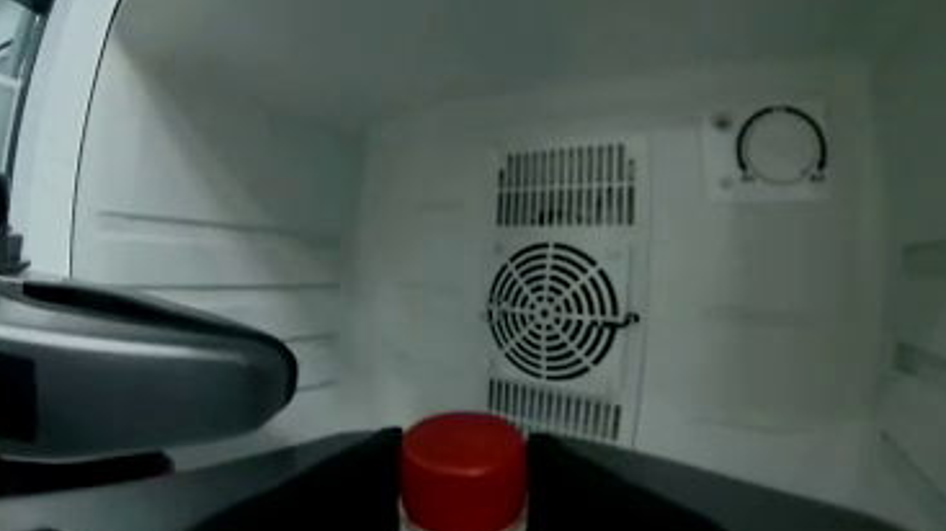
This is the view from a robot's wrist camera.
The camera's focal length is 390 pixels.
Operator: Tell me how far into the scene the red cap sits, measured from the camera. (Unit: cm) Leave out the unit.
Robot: 8.1
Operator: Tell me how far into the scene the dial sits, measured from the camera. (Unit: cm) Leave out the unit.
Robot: 16.3
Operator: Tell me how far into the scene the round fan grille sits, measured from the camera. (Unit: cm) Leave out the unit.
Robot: 21.5
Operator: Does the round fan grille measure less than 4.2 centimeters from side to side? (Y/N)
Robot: N
